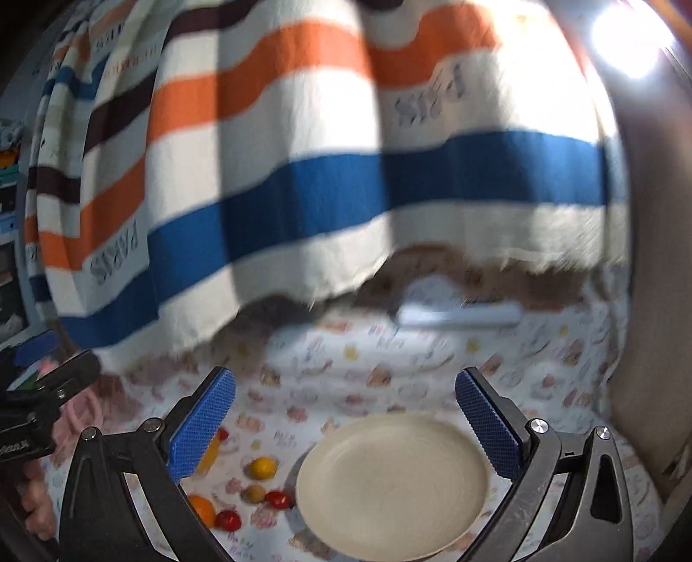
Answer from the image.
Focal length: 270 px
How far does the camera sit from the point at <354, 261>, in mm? ~212 millimetres
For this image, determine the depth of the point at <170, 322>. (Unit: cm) ~19.8 centimetres
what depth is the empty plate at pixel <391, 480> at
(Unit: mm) ~226 millimetres
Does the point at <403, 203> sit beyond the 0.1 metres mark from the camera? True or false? true
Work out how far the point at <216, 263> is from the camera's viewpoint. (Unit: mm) ~220 millimetres
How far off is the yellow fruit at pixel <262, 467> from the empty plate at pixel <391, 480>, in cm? ~14.2 centimetres
